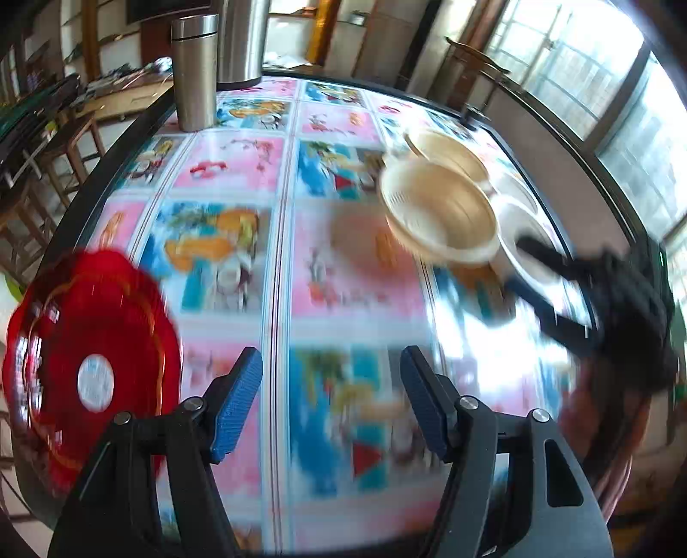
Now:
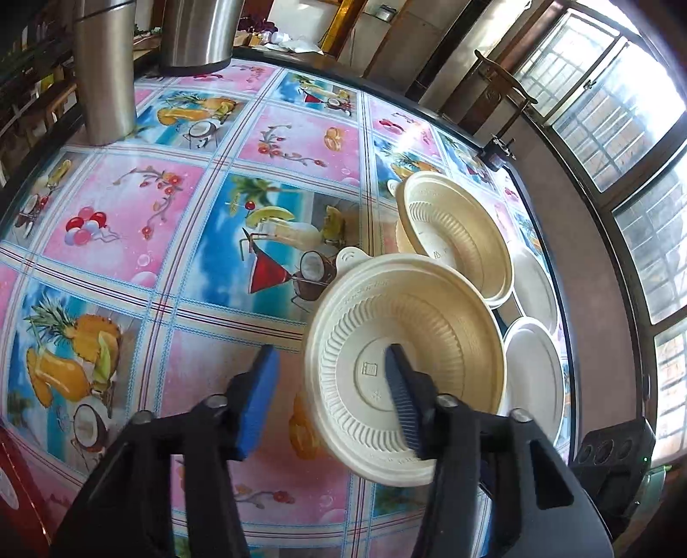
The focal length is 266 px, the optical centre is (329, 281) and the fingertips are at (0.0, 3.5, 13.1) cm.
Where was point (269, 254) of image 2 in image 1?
[340, 174]
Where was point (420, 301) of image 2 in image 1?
[434, 190]
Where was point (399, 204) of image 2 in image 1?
[408, 141]
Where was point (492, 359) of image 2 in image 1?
[486, 211]
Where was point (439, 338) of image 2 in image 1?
[450, 209]
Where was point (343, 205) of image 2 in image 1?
[375, 153]
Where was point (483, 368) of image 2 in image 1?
[482, 217]
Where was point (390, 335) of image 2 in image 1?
[422, 209]
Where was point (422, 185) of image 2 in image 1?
[420, 135]
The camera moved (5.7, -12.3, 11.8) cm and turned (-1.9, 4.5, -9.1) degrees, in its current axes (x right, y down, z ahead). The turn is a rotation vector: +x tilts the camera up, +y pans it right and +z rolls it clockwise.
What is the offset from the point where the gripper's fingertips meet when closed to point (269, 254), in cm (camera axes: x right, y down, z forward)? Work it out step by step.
Match in image 1: (340, 174)
Lens distortion: too large to triangulate
Depth by eye ≈ 19.4 cm
Right of the camera = (x - centre x) × depth / focal length = (269 - 329) × 19.4 / 266 = -4.4 cm
Down from the camera = (y - centre y) × depth / focal length = (254 - 281) × 19.4 / 266 = -2.0 cm
Offset = (right, down, depth) - fingertips = (-4.4, -2.0, 19.4) - (0.0, 3.5, 13.1) = (-4.4, -5.5, 6.3) cm
Between the fingers? no
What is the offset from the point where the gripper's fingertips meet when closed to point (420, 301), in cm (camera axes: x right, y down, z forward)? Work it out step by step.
Match in image 1: (434, 190)
Lens distortion: too large to triangulate
Depth by eye ≈ 18.0 cm
Right of the camera ≈ 6.4 cm
Down from the camera ≈ 1.4 cm
Offset = (right, down, depth) - fingertips = (6.4, 1.4, 18.0) - (0.0, 3.5, 13.1) = (6.4, -2.1, 4.9) cm
Between the fingers? no
